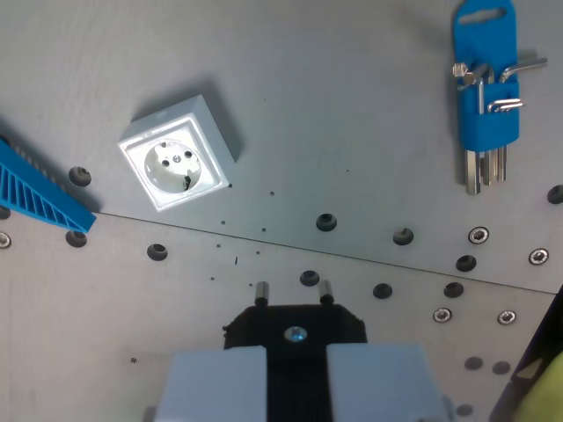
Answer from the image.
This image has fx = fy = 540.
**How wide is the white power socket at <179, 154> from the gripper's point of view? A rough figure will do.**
Somewhere near 7 centimeters.

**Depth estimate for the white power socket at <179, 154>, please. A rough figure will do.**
40 centimeters.

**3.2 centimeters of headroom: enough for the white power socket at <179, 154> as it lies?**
no

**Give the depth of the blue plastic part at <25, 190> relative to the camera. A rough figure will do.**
Approximately 42 centimeters.

